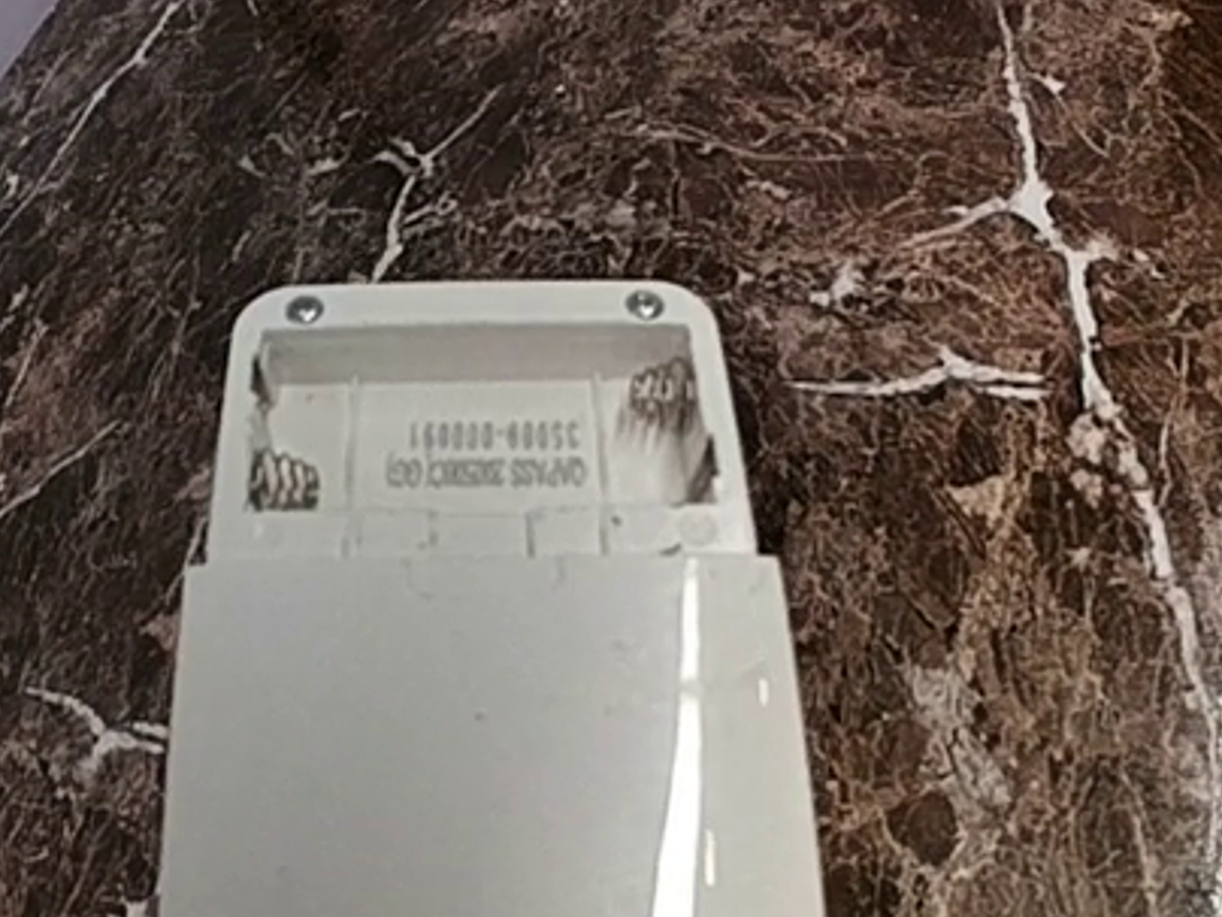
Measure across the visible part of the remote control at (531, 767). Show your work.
Physical span ≈ 5.3 cm
Edges: (167, 767), (809, 767)
Span in pixels = 809 - 167 = 642 px
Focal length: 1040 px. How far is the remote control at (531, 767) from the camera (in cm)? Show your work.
Depth = focal length × physical span / span in pixels = 1040 × 5.3 / 642 = 8.6 cm
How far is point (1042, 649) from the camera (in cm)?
22.0
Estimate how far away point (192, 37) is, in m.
0.504
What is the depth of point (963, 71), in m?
0.304
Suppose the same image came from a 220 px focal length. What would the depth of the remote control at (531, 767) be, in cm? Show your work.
Depth = focal length × physical span / span in pixels = 220 × 5.3 / 642 = 1.8 cm
